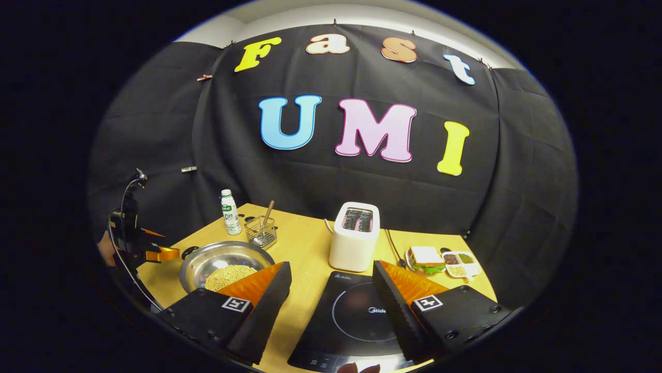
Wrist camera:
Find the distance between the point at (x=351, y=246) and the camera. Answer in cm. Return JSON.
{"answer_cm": 41.9}

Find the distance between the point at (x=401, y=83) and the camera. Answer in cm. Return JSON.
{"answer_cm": 63.6}

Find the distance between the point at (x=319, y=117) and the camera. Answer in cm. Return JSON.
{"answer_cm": 75.9}

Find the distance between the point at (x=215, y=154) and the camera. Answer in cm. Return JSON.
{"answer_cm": 76.3}

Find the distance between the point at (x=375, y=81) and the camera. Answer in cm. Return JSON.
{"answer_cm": 66.0}

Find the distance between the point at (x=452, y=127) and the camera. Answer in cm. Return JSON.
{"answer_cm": 64.7}

